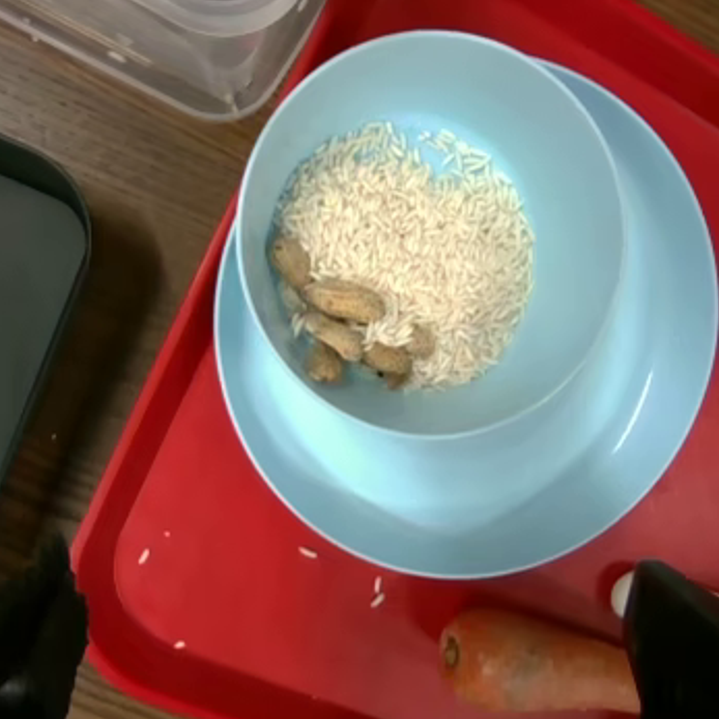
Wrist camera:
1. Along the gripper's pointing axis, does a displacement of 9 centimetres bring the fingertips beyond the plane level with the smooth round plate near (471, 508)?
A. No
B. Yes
A. No
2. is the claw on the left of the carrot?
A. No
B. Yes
B. Yes
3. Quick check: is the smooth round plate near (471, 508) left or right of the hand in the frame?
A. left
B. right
B. right
